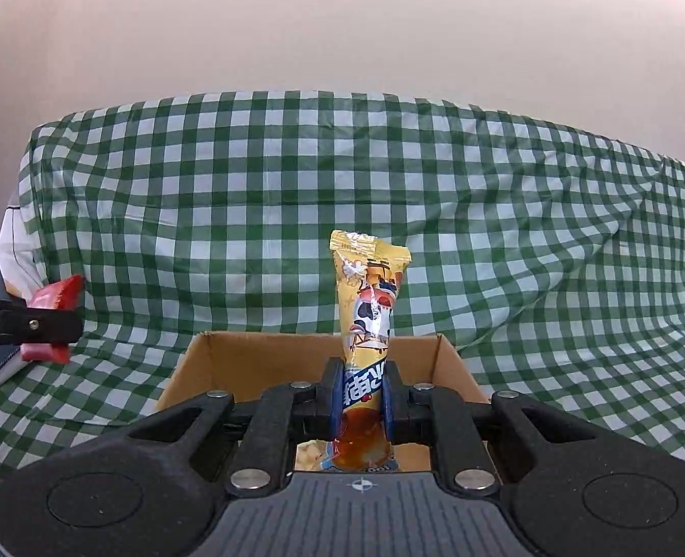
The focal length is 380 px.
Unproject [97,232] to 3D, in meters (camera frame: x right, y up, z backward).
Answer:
(-0.436, 0.081, -0.572)

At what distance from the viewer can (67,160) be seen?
54.7 cm

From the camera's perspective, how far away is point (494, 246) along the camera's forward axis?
646mm

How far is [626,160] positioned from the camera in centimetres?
70.7

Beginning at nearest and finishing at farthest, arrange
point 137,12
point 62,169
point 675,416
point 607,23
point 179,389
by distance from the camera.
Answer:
1. point 179,389
2. point 675,416
3. point 62,169
4. point 137,12
5. point 607,23

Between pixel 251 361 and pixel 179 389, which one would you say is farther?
pixel 251 361

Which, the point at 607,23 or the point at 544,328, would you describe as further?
the point at 607,23

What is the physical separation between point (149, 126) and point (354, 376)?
0.683 meters

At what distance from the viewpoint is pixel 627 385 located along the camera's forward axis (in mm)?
509

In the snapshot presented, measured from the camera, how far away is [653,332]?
647 mm

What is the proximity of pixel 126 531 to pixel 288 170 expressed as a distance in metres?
0.635

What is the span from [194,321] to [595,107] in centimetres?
105.1

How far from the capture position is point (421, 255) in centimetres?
65.3

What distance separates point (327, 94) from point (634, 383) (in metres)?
0.771

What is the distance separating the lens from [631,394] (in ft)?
1.584

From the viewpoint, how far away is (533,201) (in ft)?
2.178

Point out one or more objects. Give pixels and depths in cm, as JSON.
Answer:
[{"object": "tall yellow snack packet", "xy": [369, 304], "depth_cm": 14.3}, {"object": "red packet", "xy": [56, 294], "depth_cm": 18.3}]

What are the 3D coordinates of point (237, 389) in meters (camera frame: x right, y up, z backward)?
(-0.129, -0.134, -0.437)
